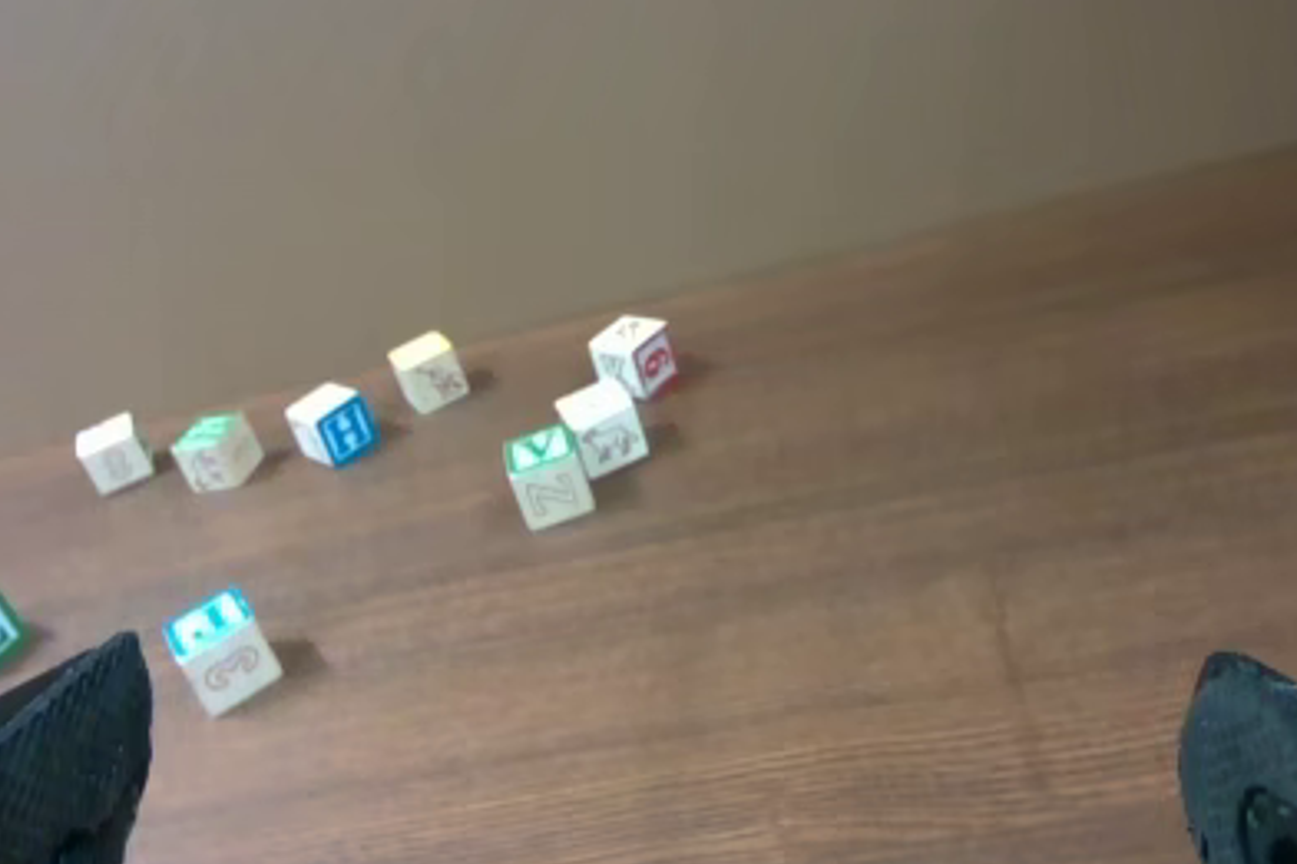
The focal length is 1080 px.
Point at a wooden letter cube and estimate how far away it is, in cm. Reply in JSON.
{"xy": [226, 660], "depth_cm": 39.7}
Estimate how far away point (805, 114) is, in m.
0.599
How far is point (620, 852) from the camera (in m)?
0.301
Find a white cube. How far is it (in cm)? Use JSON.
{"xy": [600, 415], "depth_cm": 47.0}
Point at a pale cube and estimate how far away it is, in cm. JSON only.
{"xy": [220, 455], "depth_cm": 55.5}
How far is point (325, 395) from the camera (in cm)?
56.2
